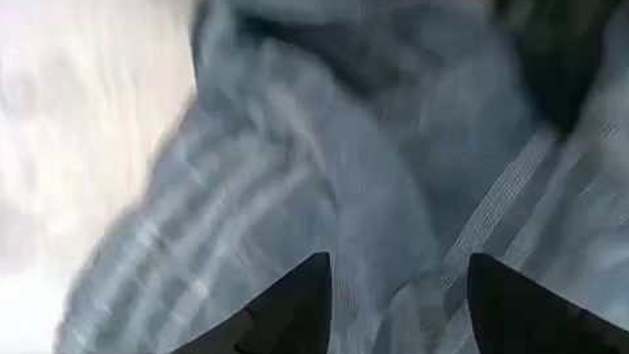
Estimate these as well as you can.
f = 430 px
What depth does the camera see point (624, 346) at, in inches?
About 2.2 inches.
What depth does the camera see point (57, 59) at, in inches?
About 10.4 inches.
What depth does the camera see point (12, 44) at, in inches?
About 10.6 inches.
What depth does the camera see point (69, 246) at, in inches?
About 10.0 inches.
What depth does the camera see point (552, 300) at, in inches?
About 2.8 inches.
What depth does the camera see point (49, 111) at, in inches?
About 10.4 inches.
